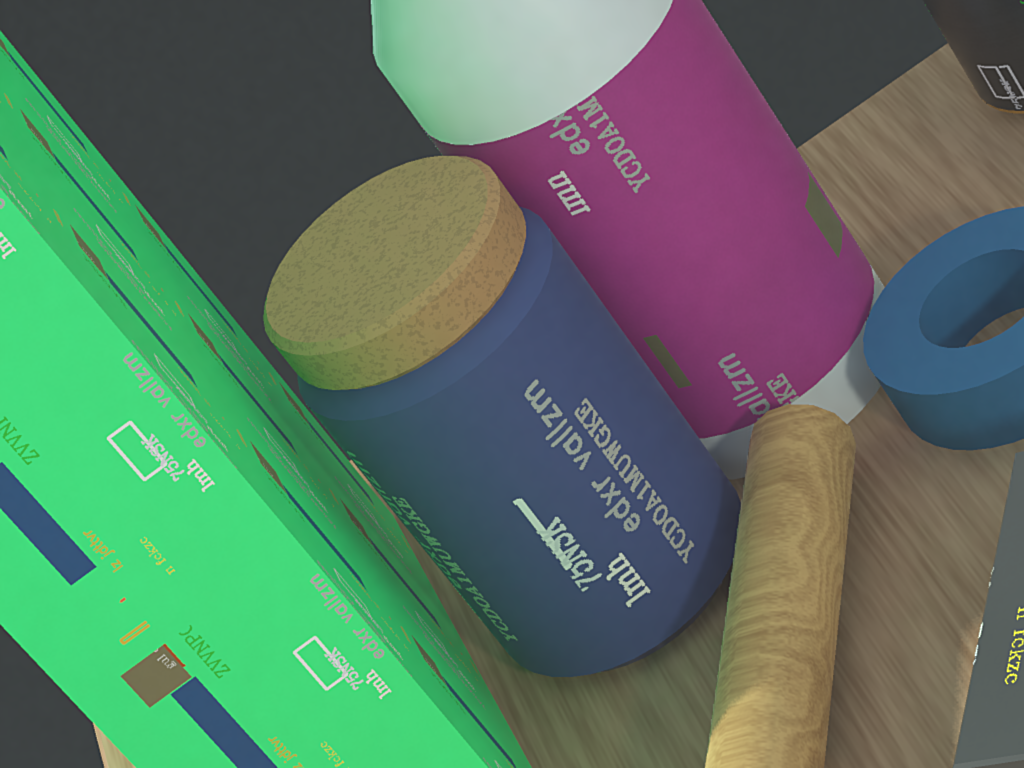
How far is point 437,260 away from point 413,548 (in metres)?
0.16

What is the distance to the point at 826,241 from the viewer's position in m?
0.71

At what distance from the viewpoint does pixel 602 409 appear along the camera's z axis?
66.6cm

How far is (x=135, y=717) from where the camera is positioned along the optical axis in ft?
1.92

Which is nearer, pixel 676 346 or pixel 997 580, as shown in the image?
pixel 997 580

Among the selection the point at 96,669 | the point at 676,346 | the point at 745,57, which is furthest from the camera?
the point at 745,57

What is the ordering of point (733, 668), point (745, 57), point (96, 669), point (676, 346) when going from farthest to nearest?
point (745, 57)
point (676, 346)
point (733, 668)
point (96, 669)

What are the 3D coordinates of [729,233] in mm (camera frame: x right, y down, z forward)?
(50, -35, 689)

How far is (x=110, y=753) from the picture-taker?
2.593 feet

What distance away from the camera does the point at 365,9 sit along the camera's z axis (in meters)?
2.49

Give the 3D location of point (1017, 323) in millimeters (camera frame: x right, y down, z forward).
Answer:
(115, -14, 683)

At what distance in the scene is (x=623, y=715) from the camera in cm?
69.0

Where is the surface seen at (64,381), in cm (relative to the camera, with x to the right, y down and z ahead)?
(-8.2, 0.0, 54.8)

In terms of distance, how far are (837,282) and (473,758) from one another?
166 millimetres

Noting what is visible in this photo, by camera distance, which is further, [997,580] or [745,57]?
[745,57]

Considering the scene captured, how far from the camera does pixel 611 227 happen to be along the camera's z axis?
2.236ft

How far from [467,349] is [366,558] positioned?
0.185 ft

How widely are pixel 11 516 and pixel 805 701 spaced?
0.582 ft

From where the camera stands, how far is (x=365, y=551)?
2.218 ft

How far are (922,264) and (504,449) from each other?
12.6cm

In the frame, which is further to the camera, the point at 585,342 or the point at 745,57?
the point at 745,57

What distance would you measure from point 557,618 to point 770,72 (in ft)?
4.68

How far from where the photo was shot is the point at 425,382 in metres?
0.65
